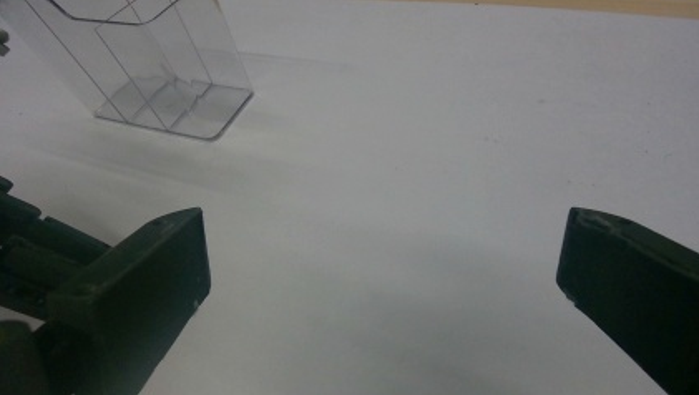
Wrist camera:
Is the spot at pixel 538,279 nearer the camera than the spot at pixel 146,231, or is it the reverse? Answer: spot at pixel 146,231
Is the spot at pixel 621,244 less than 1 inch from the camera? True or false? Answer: false
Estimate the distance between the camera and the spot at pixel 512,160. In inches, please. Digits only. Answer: 8.3
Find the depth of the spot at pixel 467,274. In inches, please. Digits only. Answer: 6.8
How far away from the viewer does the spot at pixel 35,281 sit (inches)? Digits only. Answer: 5.6
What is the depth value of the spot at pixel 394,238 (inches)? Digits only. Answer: 7.5
